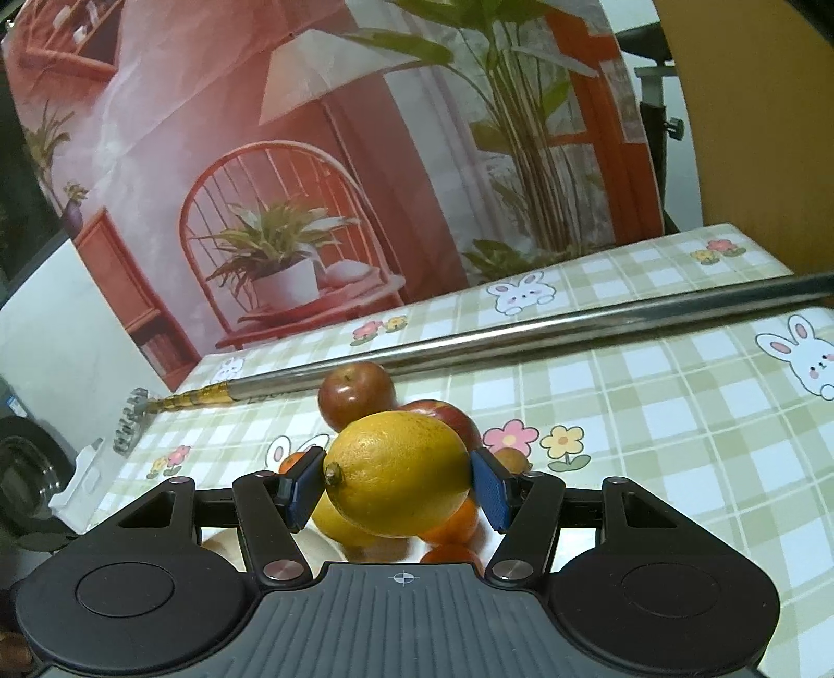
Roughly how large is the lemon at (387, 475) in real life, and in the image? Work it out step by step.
Real span ≈ 5.1 cm
Edges: (326, 481), (470, 467)
Apparent span = sqrt((470 - 326)^2 + (481 - 467)^2) = 145 px
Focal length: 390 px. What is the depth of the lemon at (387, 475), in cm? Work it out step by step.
Distance = focal length * real span / apparent span = 390 * 5.1 / 145 = 13.7 cm
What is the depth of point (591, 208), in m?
0.564
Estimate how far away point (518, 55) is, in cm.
43.5
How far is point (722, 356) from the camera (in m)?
0.231
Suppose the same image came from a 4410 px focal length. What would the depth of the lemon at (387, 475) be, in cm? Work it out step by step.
Distance = focal length * real span / apparent span = 4410 * 5.1 / 145 = 155.1 cm
